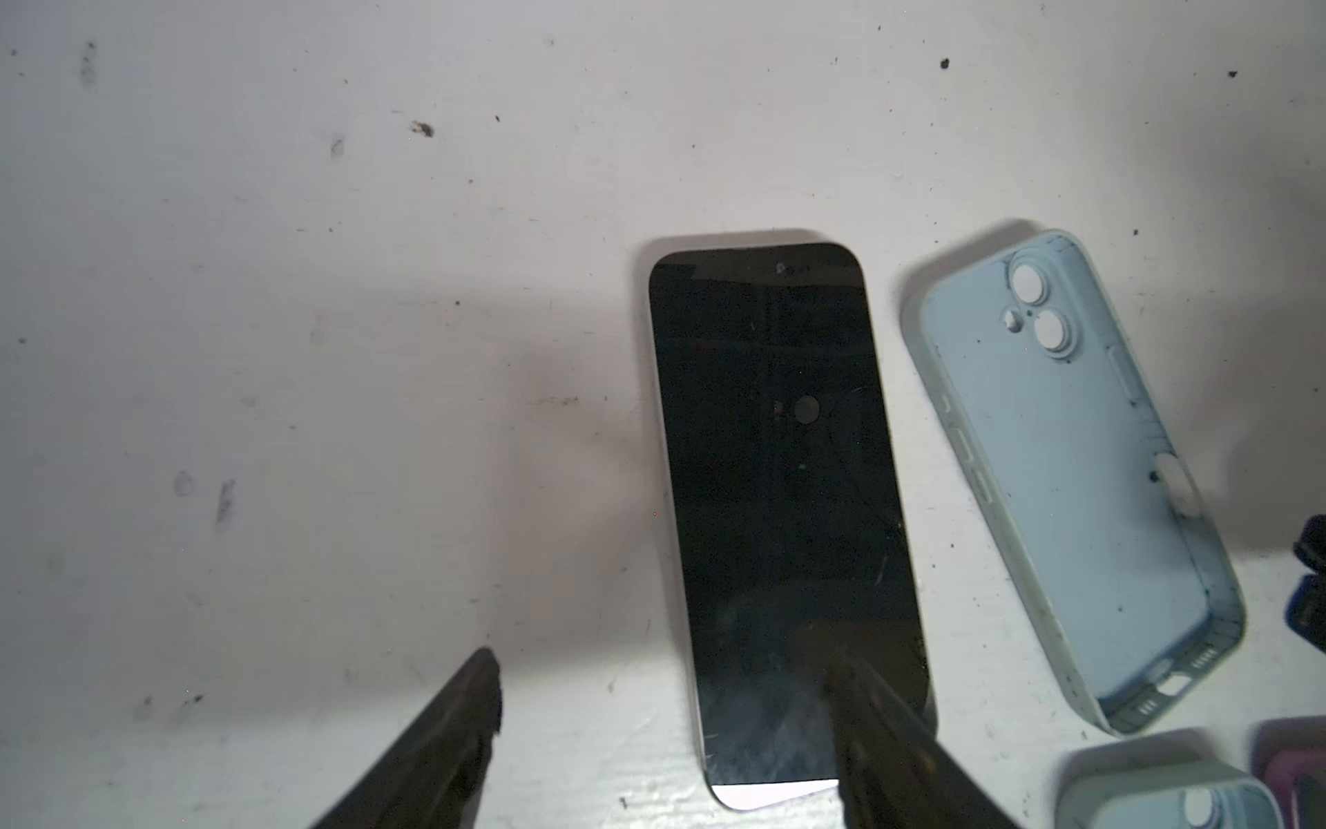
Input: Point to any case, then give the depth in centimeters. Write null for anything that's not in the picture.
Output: (1069, 474), 16.5 cm
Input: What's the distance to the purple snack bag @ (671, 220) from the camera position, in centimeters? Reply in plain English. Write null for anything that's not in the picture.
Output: null
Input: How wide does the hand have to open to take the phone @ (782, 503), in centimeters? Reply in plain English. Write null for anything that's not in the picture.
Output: In reality, the phone @ (782, 503) is 7.0 cm wide.
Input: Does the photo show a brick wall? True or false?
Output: False.
